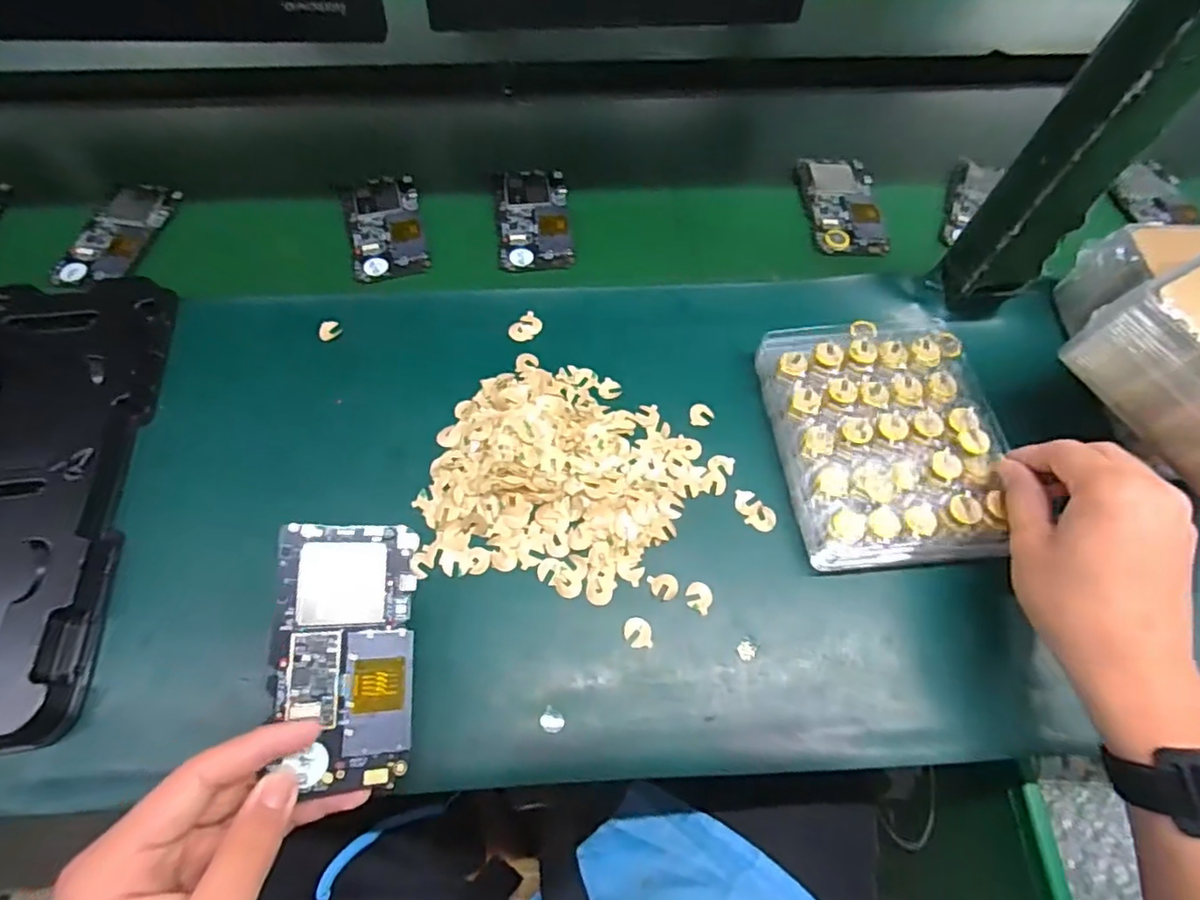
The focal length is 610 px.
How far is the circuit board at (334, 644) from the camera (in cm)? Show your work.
Edge pixels: (346, 526), (334, 795)
True size ≈ 13.4 cm
Size in the image = sqrt((346 - 334)^2 + (795 - 526)^2) = 269 px
Depth = focal length * true size / size in the image = 610 * 13.4 / 269 = 30.4 cm
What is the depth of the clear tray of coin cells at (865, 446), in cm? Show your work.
Edge pixels: (774, 443), (1003, 443)
True size ≈ 16.2 cm
Size in the image = 1003 - 774 = 229 px
Depth = focal length * true size / size in the image = 610 * 16.2 / 229 = 43.2 cm
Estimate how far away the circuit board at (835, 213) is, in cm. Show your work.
Edge pixels: (826, 159), (855, 255)
True size ≈ 9.3 cm
Size in the image = sqrt((855 - 826)^2 + (255 - 159)^2) = 100 px
Depth = focal length * true size / size in the image = 610 * 9.3 / 100 = 56.7 cm
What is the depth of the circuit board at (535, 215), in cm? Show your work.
Edge pixels: (535, 170), (535, 269)
True size ≈ 8.9 cm
Size in the image = 269 - 170 = 99 px
Depth = focal length * true size / size in the image = 610 * 8.9 / 99 = 54.8 cm
